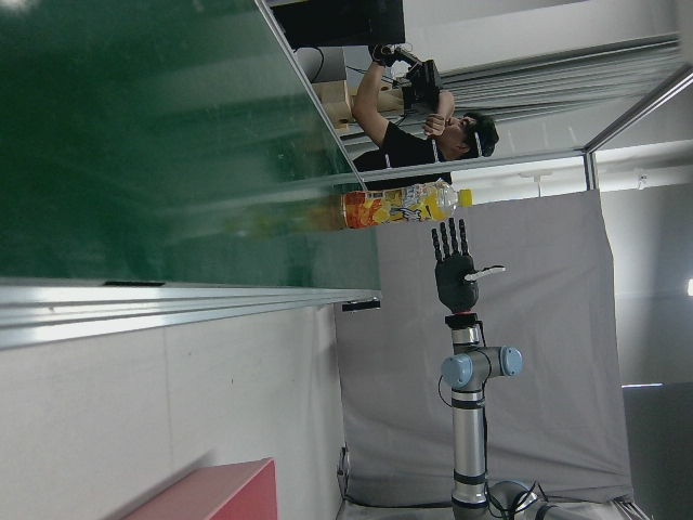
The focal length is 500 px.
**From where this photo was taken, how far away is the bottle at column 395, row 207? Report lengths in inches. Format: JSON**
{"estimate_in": 35.4}

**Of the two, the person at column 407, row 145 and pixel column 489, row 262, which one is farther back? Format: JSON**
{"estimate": "person at column 407, row 145"}

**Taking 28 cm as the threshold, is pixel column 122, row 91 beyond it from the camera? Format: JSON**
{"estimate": false}

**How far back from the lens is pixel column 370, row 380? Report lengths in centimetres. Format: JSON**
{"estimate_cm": 175.1}

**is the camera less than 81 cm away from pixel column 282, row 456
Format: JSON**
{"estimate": false}

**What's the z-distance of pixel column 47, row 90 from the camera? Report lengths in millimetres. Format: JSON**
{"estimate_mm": 165}

